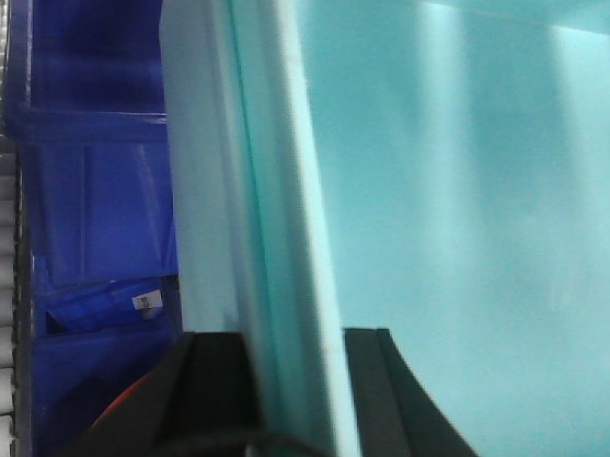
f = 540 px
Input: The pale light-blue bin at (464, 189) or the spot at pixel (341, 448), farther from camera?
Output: pale light-blue bin at (464, 189)
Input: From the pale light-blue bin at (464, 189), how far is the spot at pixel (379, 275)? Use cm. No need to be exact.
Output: 6
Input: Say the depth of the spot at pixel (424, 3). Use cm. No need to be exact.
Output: 24
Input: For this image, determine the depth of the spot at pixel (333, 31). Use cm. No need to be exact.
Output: 22
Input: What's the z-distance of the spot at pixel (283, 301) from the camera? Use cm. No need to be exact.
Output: 10
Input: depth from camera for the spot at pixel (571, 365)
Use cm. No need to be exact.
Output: 25
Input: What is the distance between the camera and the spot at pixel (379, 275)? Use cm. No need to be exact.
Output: 22
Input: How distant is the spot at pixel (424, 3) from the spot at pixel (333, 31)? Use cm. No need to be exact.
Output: 5
